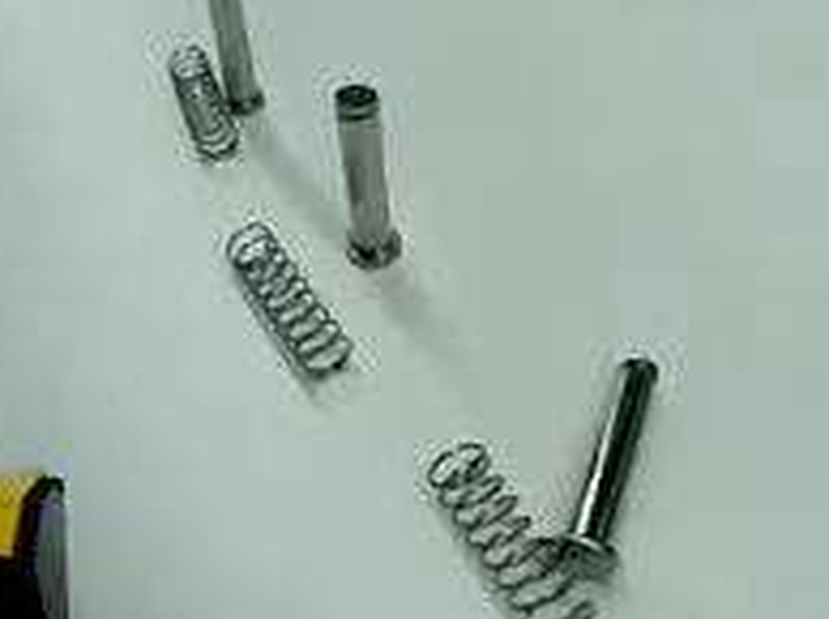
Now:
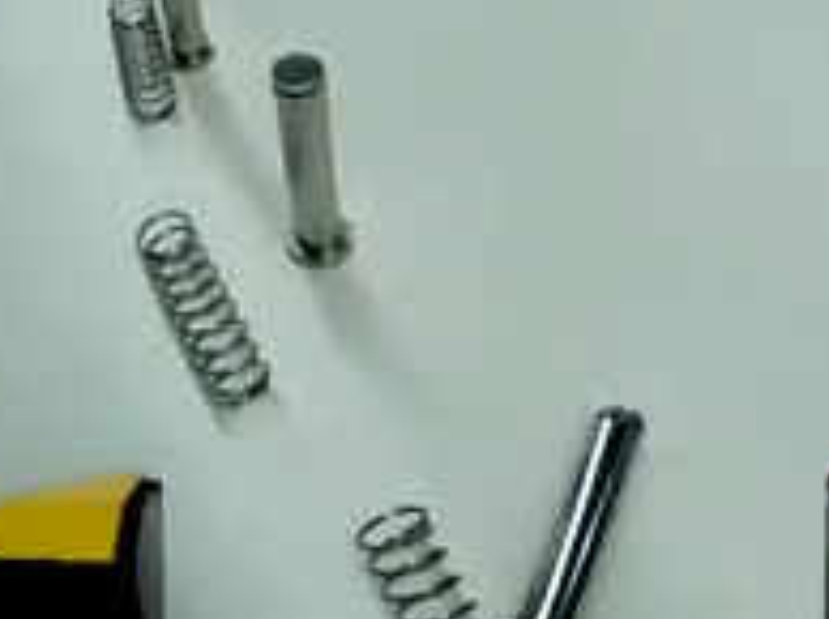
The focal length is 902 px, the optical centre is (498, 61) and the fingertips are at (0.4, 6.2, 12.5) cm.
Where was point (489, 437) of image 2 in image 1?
[532, 391]
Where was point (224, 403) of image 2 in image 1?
[312, 377]
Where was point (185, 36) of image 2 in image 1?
[240, 86]
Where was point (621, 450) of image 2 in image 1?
[640, 391]
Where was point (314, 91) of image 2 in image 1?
[369, 115]
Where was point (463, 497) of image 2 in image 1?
[513, 437]
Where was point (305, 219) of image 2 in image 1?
[363, 228]
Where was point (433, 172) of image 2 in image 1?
[467, 186]
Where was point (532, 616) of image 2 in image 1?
[576, 522]
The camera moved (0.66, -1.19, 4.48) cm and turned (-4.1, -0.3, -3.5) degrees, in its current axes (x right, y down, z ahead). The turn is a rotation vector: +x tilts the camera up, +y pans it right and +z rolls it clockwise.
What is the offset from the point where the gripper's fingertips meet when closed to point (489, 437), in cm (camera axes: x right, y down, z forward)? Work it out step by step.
In image 1: (532, 391)
Lens distortion: large, but it mostly cancels out here
With the camera's turn undone = (532, 391) rotated by (4.1, 0.3, 3.5) degrees = (518, 321)
Shift in y = 321 - 437 = -116 px
Pixels from centre = 321 - 61 = 260 px
Depth = (focal length · move down - pixels from centre · move ahead) / shift = (902 · (-1.19) - 260 · 4.48) / (-116) = (-1073.38 - 1164.8) / (-116) = -2238.18 / (-116) = 19.3 cm
Right of the camera ≈ -0.2 cm
Down from the camera ≈ 8.5 cm
Offset = (right, down, depth) - fingertips = (-0.2, 8.5, 19.3) - (0.4, 6.2, 12.5) = (-0.6, 2.3, 6.8) cm
Between the fingers? no
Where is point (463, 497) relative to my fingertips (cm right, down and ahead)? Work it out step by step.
In image 1: (513, 437)
Lens distortion: too large to triangulate
Estimated depth ≈ 17.2 cm
Right of the camera ≈ -0.7 cm
Down from the camera ≈ 9.1 cm
Offset = (right, down, depth) - fingertips = (-0.7, 9.1, 17.2) - (0.4, 6.2, 12.5) = (-1.1, 2.9, 4.7) cm
Between the fingers? no
